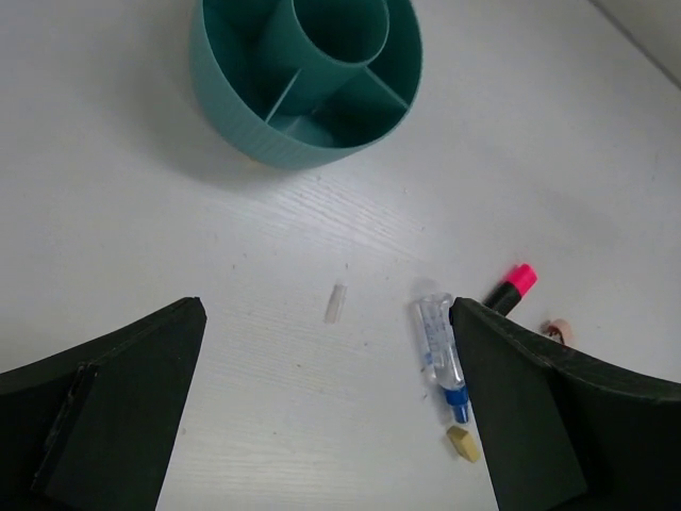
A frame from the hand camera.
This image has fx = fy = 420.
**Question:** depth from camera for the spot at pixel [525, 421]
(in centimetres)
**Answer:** 9.2 centimetres

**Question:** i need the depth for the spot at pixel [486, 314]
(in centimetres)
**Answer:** 12.1 centimetres

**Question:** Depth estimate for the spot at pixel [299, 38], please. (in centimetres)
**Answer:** 22.9 centimetres

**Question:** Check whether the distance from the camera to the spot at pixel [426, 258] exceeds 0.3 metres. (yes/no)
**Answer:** yes

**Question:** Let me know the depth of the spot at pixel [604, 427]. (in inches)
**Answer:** 2.5 inches

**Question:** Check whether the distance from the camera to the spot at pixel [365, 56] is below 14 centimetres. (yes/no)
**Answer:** no

